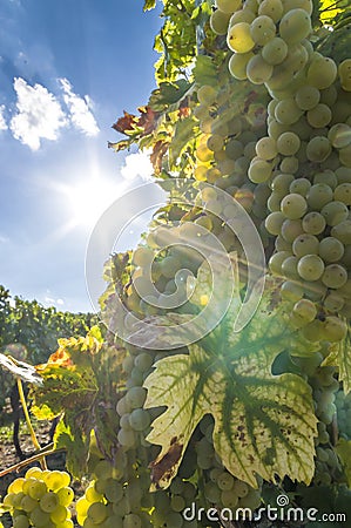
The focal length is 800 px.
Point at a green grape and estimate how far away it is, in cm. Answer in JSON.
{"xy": [295, 26], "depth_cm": 38.0}
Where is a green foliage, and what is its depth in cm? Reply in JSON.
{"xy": [236, 403], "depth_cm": 40.5}
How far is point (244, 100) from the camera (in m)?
0.439
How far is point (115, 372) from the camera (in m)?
0.458
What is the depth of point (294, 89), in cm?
38.8
